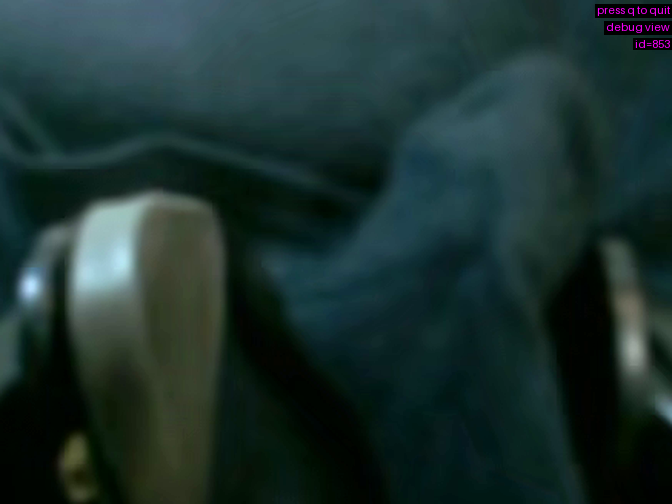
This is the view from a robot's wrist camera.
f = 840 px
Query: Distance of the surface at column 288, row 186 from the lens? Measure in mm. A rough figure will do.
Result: 119
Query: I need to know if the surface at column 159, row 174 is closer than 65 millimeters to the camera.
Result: No
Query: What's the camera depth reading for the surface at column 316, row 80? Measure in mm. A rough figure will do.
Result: 122
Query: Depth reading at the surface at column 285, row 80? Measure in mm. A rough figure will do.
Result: 123
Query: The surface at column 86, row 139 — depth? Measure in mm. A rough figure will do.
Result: 128
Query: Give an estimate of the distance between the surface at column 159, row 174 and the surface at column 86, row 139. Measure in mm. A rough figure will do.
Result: 14
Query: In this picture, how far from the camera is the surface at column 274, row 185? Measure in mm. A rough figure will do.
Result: 120
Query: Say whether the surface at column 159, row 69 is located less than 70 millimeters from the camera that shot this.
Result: No
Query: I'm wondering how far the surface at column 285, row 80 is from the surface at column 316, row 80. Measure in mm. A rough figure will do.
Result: 4
